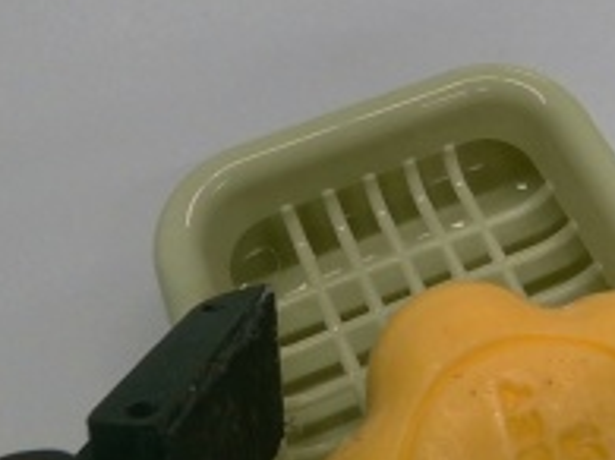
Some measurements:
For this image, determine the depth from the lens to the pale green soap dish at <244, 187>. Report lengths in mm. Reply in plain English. The picture puts the pale green soap dish at <244, 187> at a depth of 135 millimeters.
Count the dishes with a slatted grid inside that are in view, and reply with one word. One
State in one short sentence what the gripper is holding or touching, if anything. The gripper doesn't appear to be holding anything, though whether it touches the dish is unclear.
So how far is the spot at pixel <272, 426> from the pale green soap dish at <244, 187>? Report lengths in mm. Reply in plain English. The distance of the spot at pixel <272, 426> from the pale green soap dish at <244, 187> is about 55 millimeters.
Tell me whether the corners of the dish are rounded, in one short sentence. Yes, the dish has rounded corners.
